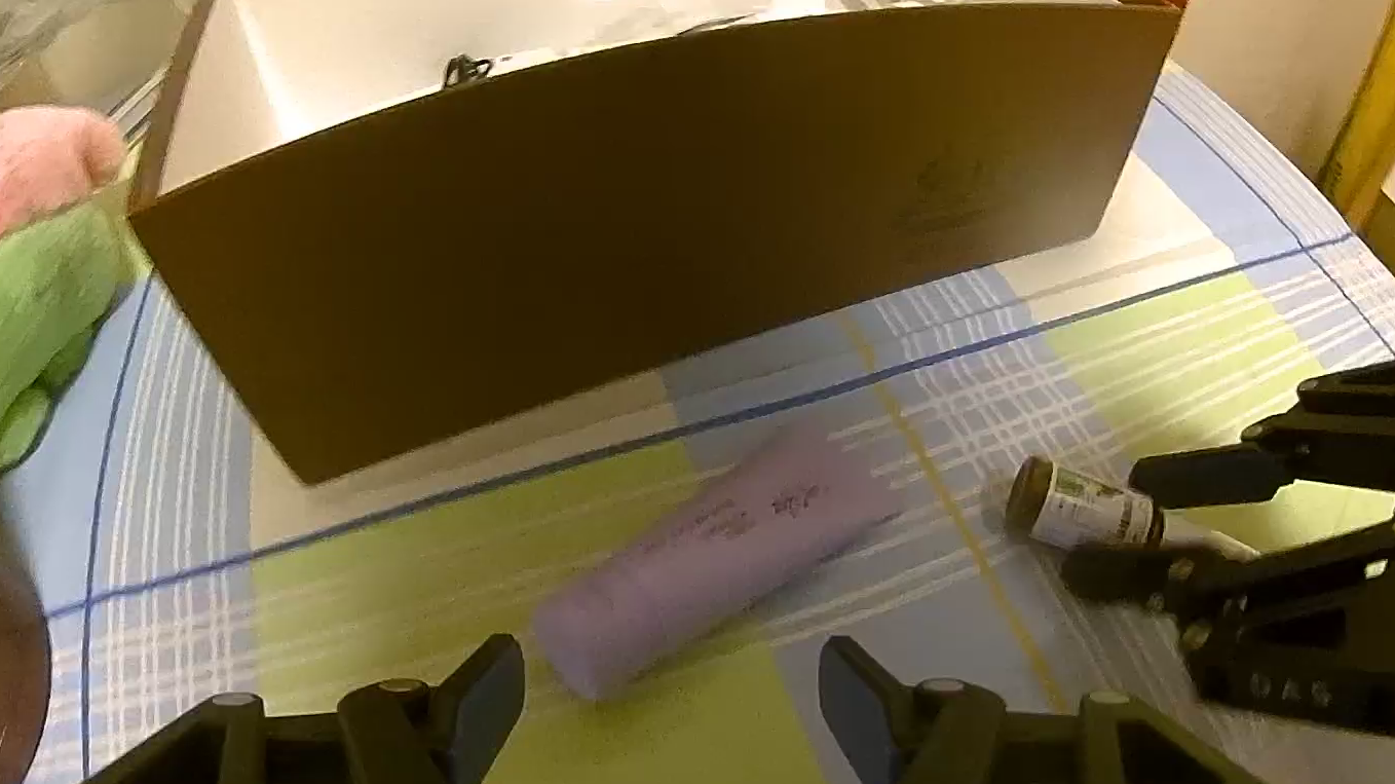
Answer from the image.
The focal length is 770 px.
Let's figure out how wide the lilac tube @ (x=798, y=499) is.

3.1 centimetres

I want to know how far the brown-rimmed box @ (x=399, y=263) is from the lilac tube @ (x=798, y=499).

12.4 centimetres

